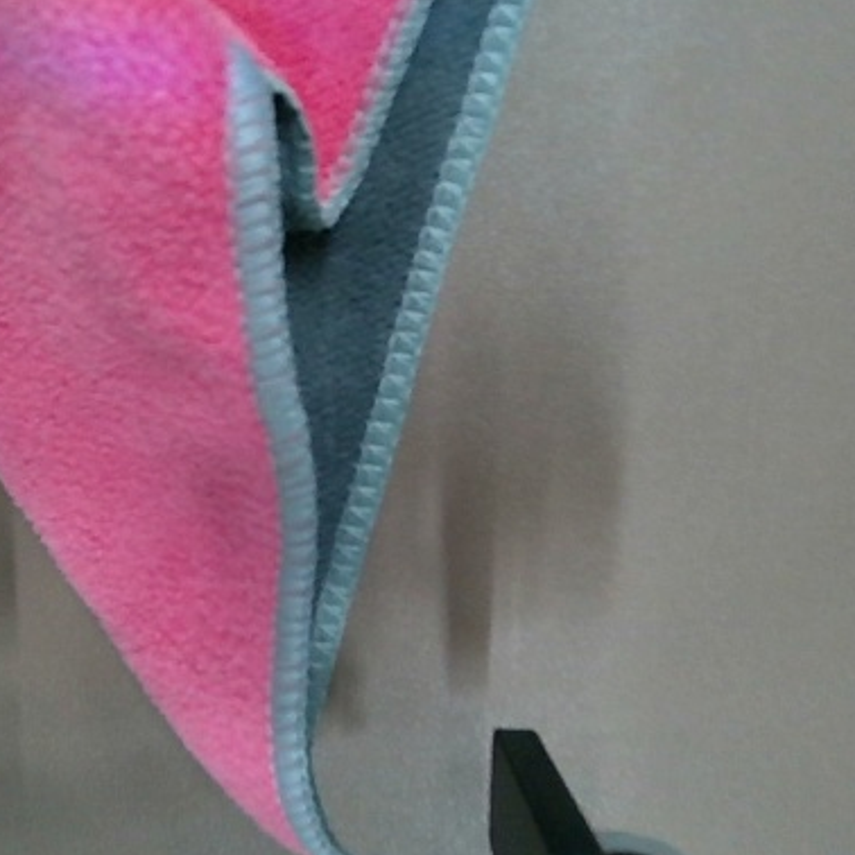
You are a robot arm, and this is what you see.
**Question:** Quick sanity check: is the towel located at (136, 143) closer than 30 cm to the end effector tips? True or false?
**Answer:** true

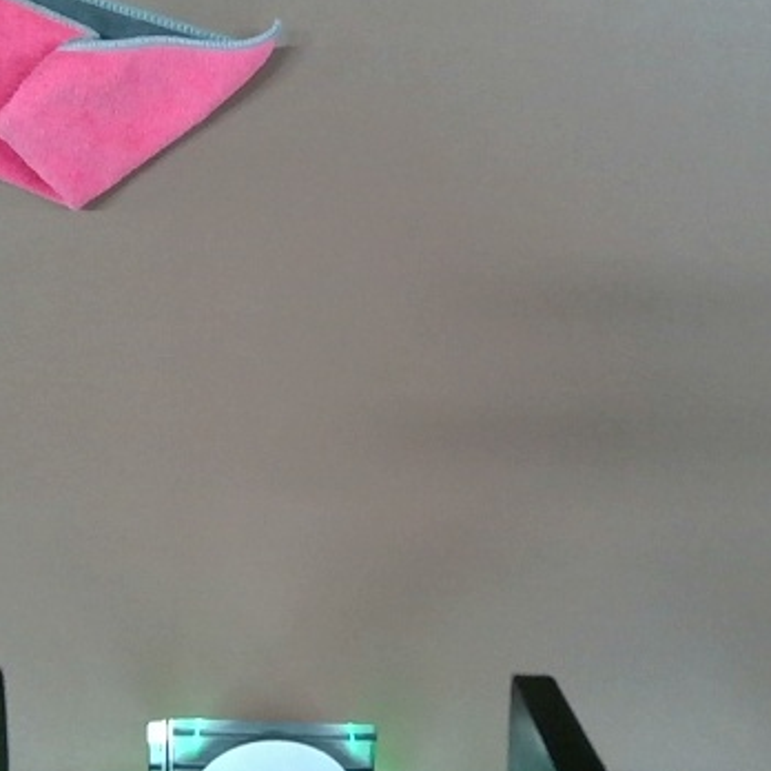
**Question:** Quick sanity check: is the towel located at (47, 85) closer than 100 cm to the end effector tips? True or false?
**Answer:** true

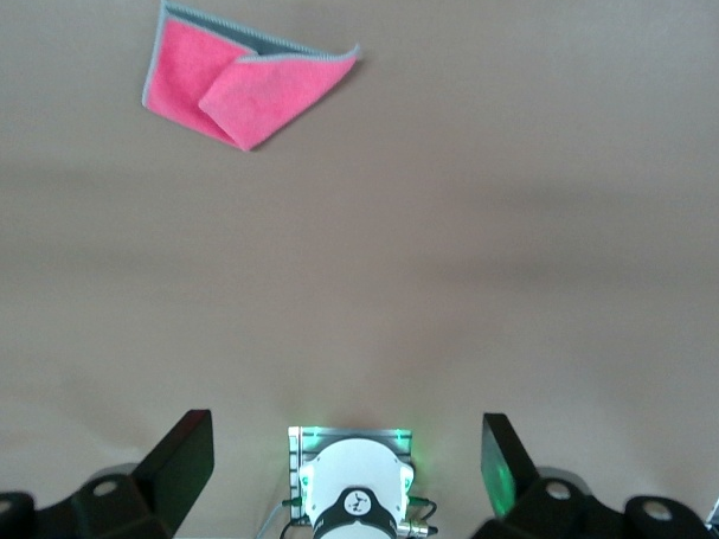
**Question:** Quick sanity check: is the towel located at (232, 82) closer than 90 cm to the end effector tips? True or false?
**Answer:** true

